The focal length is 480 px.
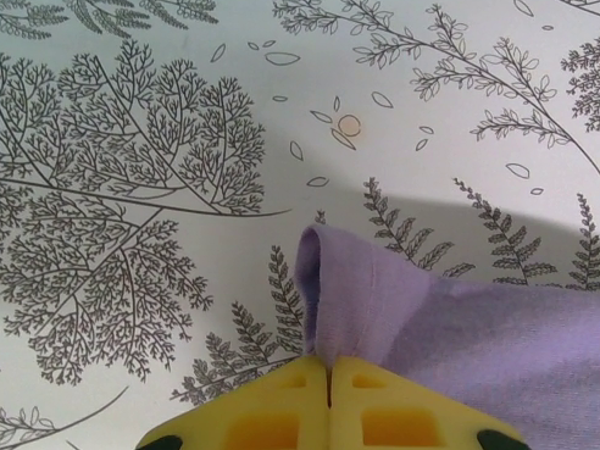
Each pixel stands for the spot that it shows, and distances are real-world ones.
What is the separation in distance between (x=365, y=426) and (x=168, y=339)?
9.2cm

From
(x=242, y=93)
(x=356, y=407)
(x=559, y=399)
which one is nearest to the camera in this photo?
(x=356, y=407)

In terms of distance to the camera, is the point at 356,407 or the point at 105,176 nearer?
the point at 356,407

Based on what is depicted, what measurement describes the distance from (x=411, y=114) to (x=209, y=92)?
6.7 cm

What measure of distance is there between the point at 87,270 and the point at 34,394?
0.039 meters

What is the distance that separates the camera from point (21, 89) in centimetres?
15.3

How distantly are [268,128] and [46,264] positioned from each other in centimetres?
8.0

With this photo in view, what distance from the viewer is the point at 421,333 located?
0.429ft

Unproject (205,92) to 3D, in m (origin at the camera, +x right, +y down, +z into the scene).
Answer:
(-0.031, -0.044, 0.155)

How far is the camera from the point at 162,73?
0.155 meters

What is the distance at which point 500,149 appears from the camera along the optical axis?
156 mm

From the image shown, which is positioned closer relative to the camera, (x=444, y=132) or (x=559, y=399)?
(x=559, y=399)

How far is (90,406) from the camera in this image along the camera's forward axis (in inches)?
5.70

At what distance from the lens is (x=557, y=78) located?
0.160m

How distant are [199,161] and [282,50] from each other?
47 mm

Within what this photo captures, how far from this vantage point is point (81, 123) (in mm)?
153

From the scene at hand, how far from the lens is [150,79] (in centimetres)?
15.5

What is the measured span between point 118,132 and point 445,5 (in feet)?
0.390

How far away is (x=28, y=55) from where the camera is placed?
0.155 m

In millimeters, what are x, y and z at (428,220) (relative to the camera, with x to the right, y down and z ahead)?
(42, -2, 153)

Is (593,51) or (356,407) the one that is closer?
(356,407)

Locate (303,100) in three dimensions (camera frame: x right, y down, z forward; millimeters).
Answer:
(1, -41, 156)

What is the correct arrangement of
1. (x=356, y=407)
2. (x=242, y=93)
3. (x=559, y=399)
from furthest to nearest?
1. (x=242, y=93)
2. (x=559, y=399)
3. (x=356, y=407)
